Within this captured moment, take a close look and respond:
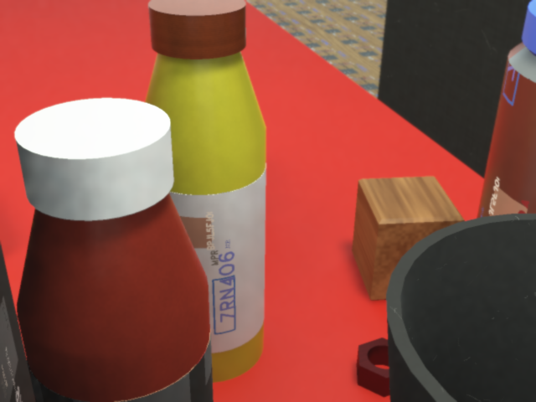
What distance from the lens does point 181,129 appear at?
8.15 inches

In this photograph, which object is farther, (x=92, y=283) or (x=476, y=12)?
(x=476, y=12)

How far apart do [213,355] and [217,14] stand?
0.124 meters

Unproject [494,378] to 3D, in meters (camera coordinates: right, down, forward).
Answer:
(0.063, 0.049, 0.185)

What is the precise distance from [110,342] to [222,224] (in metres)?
0.091

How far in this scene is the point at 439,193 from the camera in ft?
0.982

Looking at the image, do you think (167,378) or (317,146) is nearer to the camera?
(167,378)

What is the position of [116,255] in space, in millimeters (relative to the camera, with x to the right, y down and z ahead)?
(-30, 11, 131)

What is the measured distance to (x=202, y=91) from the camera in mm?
204

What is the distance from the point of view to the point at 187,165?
0.210 m

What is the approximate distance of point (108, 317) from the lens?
0.134 metres

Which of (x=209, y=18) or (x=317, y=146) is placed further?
(x=317, y=146)

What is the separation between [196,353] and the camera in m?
0.150

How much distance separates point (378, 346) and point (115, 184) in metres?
0.164

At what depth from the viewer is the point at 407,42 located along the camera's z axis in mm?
985

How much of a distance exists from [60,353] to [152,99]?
3.88 inches

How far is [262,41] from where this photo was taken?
65.2 centimetres
